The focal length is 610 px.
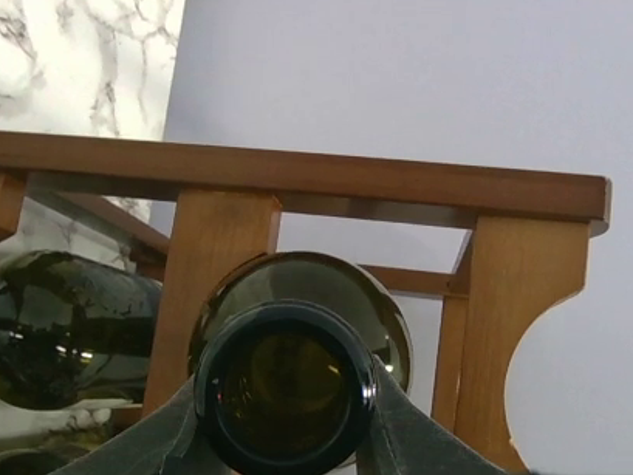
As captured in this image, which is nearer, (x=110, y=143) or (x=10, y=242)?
(x=110, y=143)

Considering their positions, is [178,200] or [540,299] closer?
[540,299]

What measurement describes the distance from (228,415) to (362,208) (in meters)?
0.131

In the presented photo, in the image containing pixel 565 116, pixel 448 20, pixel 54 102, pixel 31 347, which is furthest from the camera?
pixel 448 20

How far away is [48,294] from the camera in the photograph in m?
0.258

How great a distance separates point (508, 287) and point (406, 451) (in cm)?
13.2

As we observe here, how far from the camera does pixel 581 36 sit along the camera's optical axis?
0.490 meters

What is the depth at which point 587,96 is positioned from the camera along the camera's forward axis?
0.480 meters

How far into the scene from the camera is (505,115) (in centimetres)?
48.7

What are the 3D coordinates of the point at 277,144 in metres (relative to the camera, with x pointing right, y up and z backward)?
(-0.032, 0.075, -0.505)

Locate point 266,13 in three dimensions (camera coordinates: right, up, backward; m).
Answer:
(-0.043, 0.193, -0.540)

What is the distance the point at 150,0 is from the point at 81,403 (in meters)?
0.299

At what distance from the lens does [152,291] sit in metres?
0.321

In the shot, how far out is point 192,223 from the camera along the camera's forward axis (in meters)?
0.223

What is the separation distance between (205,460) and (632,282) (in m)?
0.439

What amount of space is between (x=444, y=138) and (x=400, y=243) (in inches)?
3.67

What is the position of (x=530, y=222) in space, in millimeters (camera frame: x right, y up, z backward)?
(73, 5, -207)

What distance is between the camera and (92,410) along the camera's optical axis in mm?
395

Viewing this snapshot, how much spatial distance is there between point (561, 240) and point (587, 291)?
276mm

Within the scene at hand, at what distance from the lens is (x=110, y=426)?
409 mm

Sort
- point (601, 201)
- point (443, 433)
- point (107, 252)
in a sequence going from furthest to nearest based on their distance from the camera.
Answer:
1. point (107, 252)
2. point (601, 201)
3. point (443, 433)

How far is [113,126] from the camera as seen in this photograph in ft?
1.344

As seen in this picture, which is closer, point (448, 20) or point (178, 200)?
point (178, 200)
